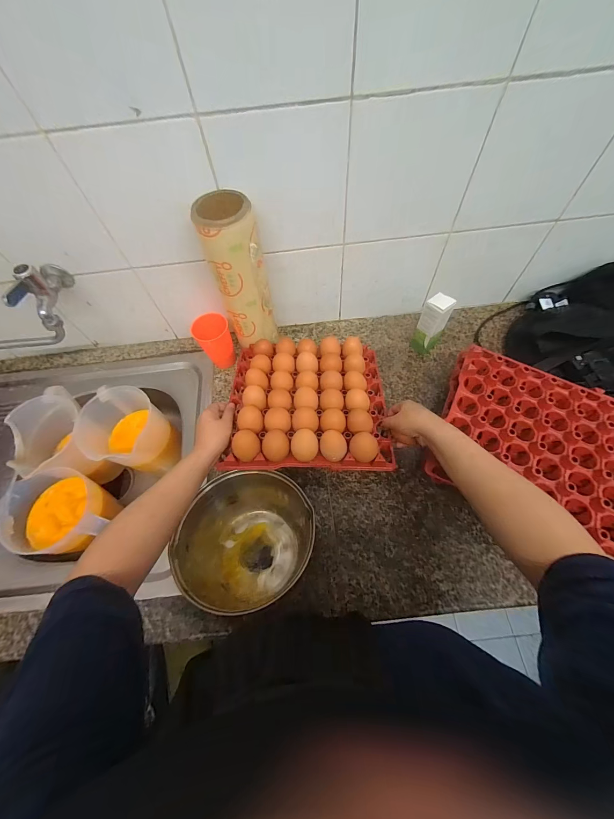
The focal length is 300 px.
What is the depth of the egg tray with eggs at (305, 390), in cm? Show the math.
Edge pixels: (219, 465), (395, 465)
Actual span ≈ 32.0 cm
Span in pixels = 395 − 219 = 176 px
Distance = focal length × actual span ÷ span in pixels = 300 × 32.0 ÷ 176 = 54.5 cm
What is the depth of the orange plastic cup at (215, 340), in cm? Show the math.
Edge pixels: (207, 313), (222, 369)
Actual span ≈ 12.8 cm
Span in pixels = √((222 − 207)² + (369 − 313)²) = 58 px
Distance = focal length × actual span ÷ span in pixels = 300 × 12.8 ÷ 58 = 66.2 cm
